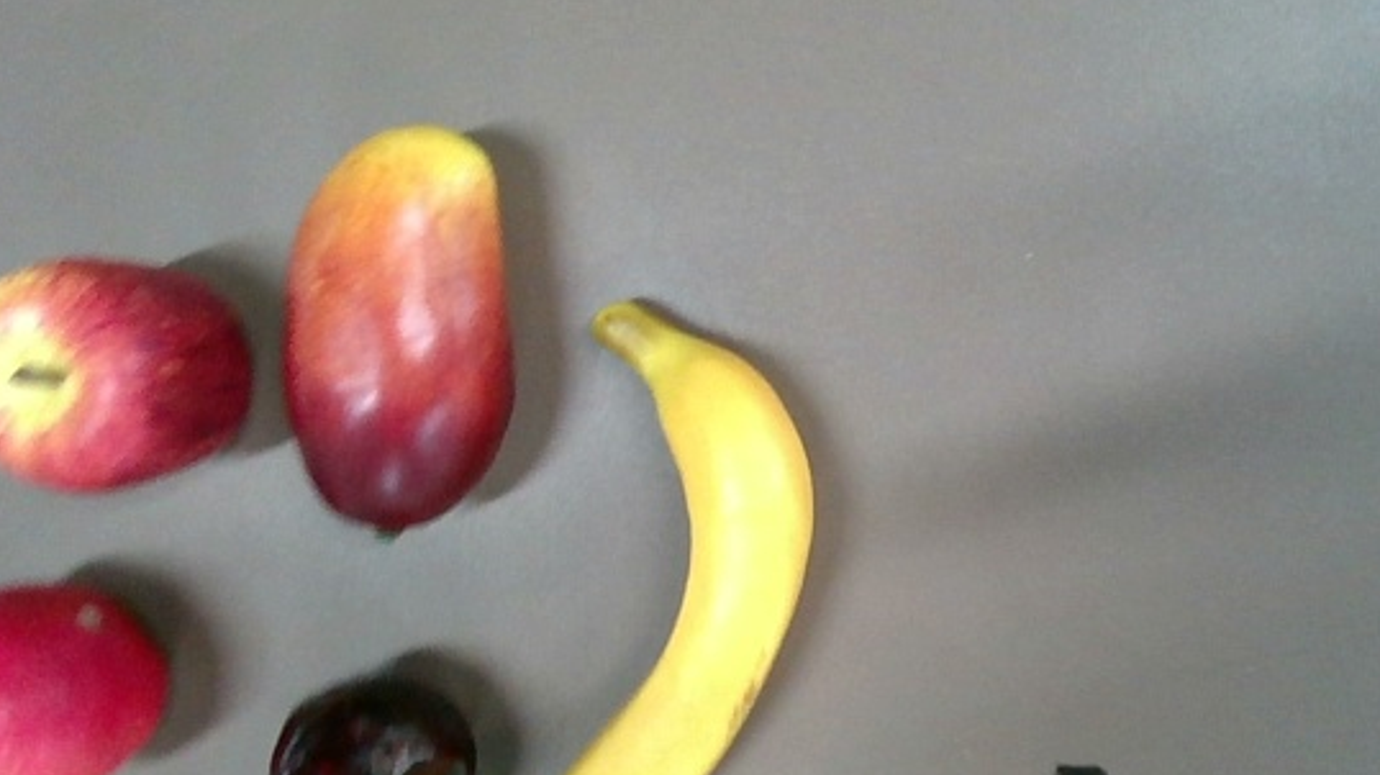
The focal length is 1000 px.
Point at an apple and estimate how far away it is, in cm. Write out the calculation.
Position in the image: (121, 360)
Opposite edges: (123, 263), (123, 486)
Apparent size = 486 - 263 = 223 px
Physical size: about 6.6 cm
Depth = focal length * physical size / apparent size = 1000 * 6.6 / 223 = 29.6 cm
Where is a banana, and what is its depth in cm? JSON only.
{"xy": [729, 432], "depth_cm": 29.6}
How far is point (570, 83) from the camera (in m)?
0.315
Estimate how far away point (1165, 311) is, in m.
0.309
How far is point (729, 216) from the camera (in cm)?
31.7
